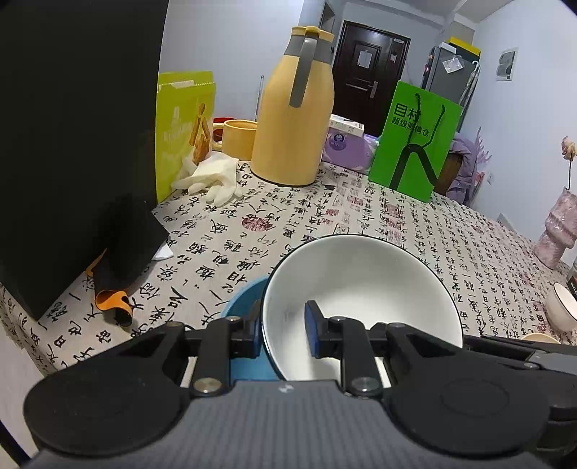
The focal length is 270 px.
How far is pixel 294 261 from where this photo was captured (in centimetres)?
14.5

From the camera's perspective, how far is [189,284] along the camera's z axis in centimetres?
28.1

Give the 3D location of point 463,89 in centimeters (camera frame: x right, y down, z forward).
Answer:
(198.1, -169.4, 219.9)

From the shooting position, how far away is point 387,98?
3983 mm

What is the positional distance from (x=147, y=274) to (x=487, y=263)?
0.614 metres

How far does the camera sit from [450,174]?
3.731 feet

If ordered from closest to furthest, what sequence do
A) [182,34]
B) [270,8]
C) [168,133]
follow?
[168,133] < [270,8] < [182,34]

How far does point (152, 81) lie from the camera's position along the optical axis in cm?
26.3

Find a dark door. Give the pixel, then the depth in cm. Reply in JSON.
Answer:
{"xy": [367, 68], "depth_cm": 382.3}

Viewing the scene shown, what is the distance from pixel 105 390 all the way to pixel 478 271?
55.9 cm

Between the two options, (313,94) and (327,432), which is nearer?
(327,432)

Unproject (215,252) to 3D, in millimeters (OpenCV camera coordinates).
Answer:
(-90, 15, 333)

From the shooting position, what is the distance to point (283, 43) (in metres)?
2.214

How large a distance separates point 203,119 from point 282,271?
430 millimetres

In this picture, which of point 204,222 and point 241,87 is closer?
point 204,222

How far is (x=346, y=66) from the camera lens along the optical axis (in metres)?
3.910

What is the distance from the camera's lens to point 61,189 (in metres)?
0.192

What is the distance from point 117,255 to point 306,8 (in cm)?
303.6
